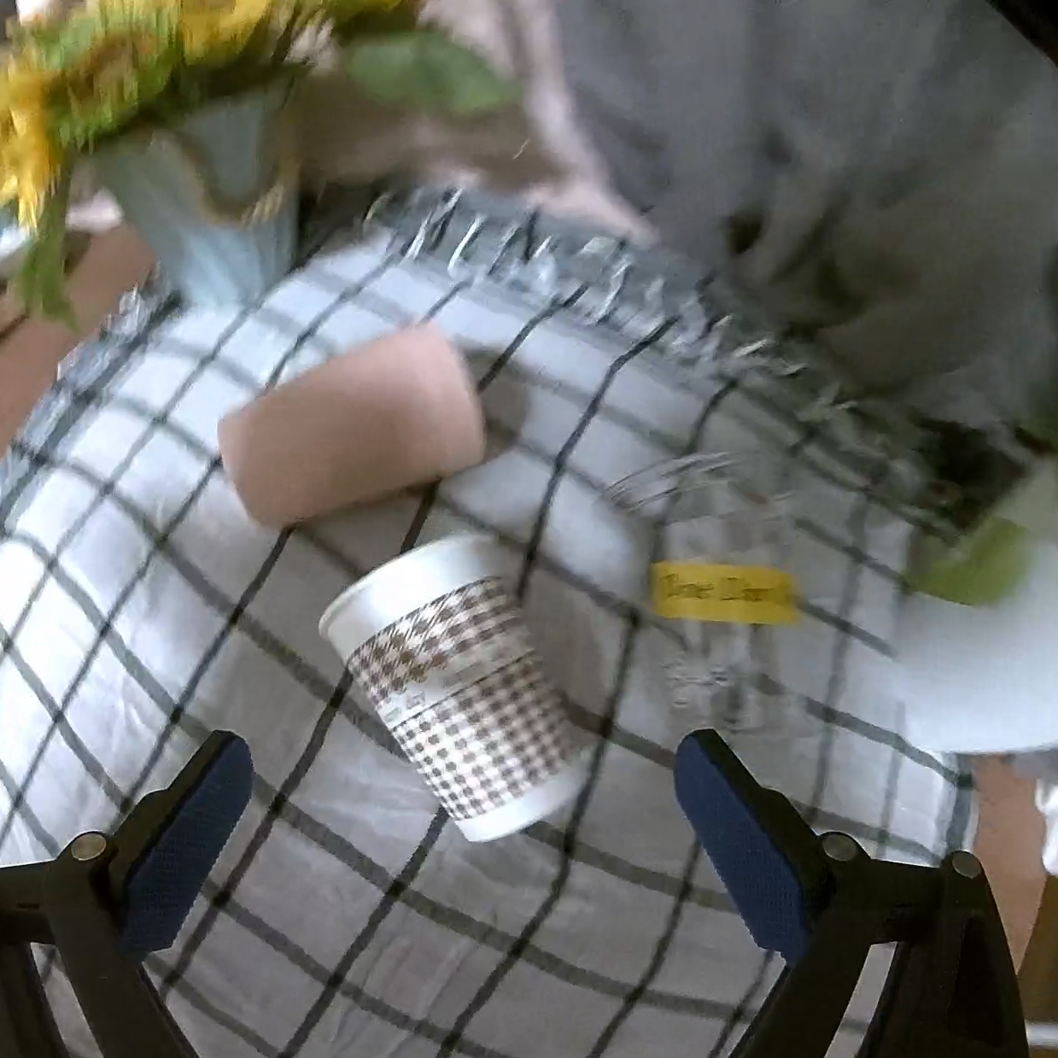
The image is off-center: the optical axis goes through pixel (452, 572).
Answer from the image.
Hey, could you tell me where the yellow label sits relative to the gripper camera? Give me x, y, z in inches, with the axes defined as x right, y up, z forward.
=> (3.3, -0.1, 7.1)
